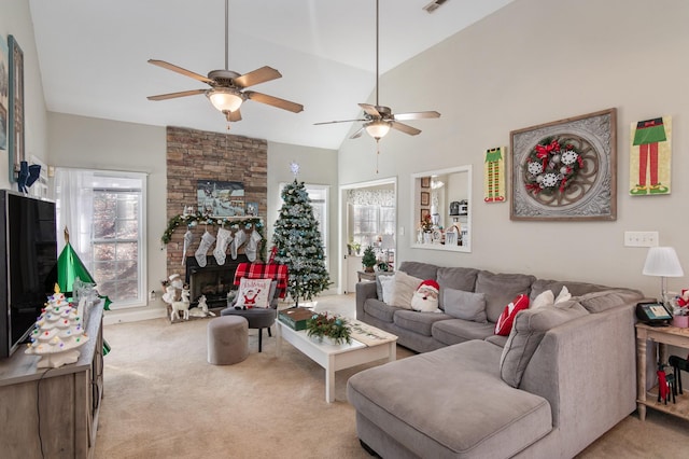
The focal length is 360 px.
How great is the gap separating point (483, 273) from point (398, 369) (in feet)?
6.86

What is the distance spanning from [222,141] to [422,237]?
3.54 metres

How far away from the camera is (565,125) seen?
3.43 meters

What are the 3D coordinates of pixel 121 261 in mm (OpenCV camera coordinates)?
(-3245, 461, 5219)

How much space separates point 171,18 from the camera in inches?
157

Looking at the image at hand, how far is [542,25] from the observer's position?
141 inches

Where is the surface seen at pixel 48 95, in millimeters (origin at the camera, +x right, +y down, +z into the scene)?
(-3676, -1667, 4469)

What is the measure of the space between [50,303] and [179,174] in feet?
12.6

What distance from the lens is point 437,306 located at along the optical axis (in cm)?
410

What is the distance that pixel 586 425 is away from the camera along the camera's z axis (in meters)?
2.13

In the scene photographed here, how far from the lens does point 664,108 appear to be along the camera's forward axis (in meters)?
2.85

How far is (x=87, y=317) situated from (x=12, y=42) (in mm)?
2180

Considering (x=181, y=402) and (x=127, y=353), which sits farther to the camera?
(x=127, y=353)

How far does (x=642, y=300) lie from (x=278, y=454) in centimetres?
287

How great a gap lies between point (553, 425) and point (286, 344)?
9.68 ft

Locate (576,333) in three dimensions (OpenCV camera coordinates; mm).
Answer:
(1314, 589, 2035)

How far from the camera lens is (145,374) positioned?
3418 mm

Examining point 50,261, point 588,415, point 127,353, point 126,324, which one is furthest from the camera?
point 126,324

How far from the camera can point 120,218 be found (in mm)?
5184

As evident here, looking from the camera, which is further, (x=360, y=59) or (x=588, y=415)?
(x=360, y=59)

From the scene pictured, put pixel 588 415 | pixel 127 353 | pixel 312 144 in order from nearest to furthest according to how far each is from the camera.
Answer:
1. pixel 588 415
2. pixel 127 353
3. pixel 312 144

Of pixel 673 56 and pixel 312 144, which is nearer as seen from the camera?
pixel 673 56

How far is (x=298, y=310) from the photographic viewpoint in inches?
146
